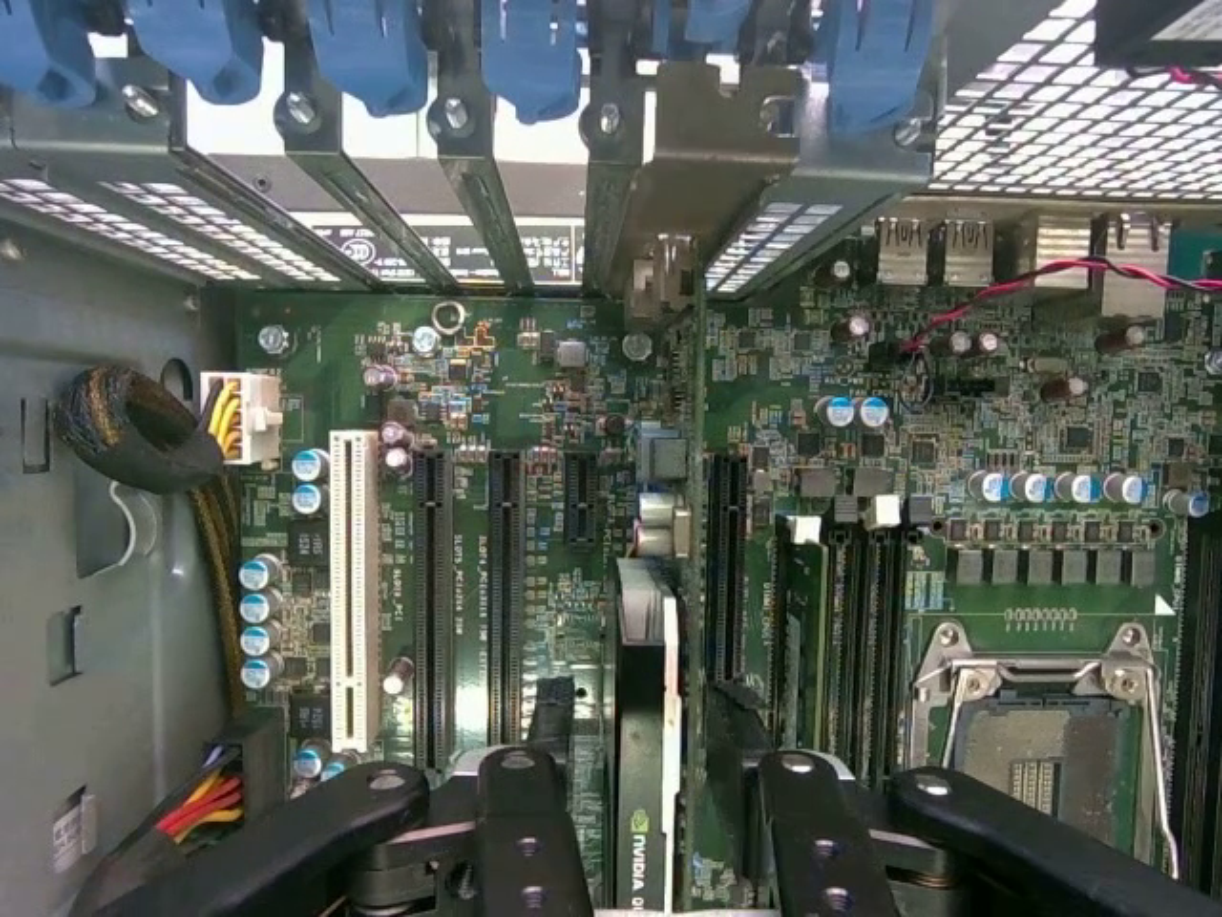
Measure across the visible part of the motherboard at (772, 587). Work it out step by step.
True size ≈ 27.0 cm
Edge pixels: (245, 596), (1186, 581)
Size in pixels = sqrt((1186 - 245)^2 + (596 - 581)^2) = 941 px
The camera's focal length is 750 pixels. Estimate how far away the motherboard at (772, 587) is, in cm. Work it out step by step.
Depth = focal length * true size / size in pixels = 750 * 27.0 / 941 = 21.5 cm
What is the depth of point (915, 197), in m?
0.18
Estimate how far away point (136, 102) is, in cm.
9.6
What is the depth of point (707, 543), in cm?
21.3
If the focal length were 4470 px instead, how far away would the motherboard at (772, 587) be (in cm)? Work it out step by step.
Depth = focal length * true size / size in pixels = 4470 * 27.0 / 941 = 128.3 cm
